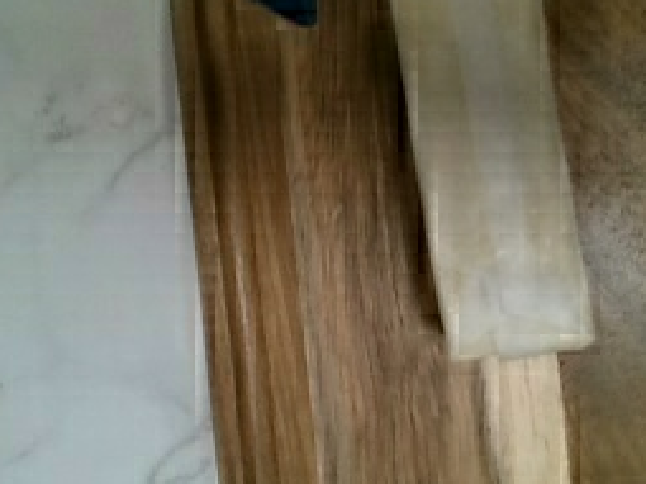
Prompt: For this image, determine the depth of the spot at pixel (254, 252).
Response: The camera is 0.212m from the spot at pixel (254, 252).

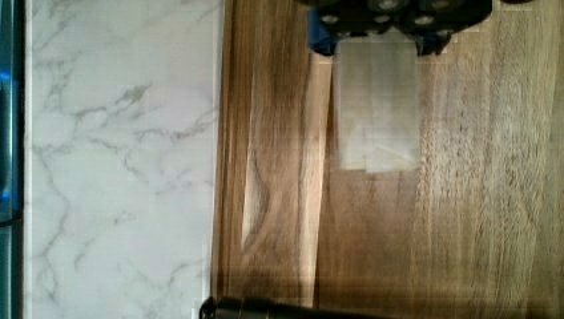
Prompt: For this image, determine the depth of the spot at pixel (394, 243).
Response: The camera is 0.324m from the spot at pixel (394, 243).

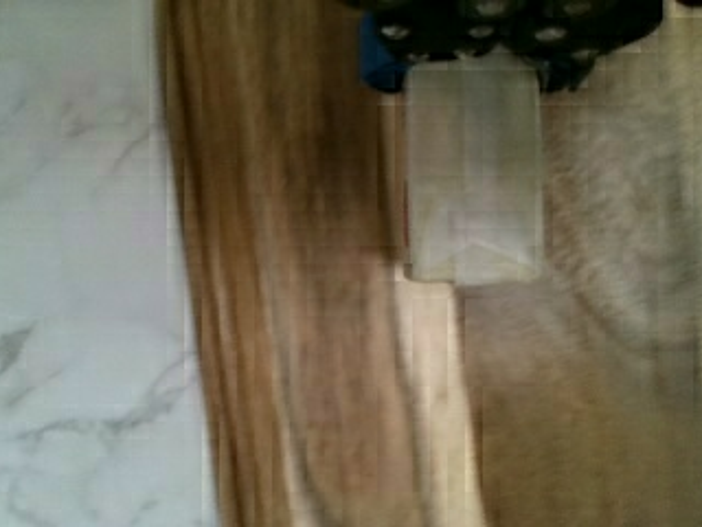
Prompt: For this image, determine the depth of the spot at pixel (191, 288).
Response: The camera is 0.248m from the spot at pixel (191, 288).

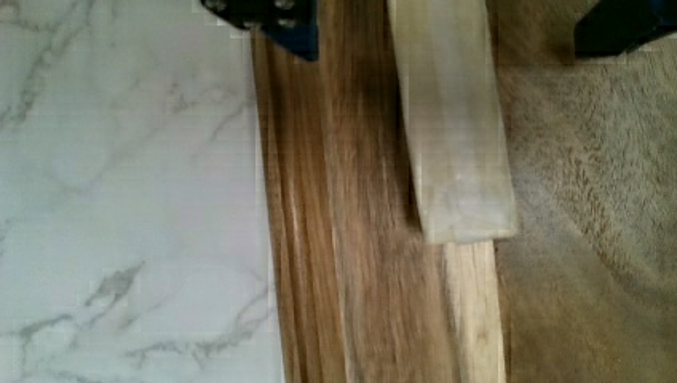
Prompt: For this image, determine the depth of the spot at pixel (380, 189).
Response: The camera is 0.202m from the spot at pixel (380, 189).

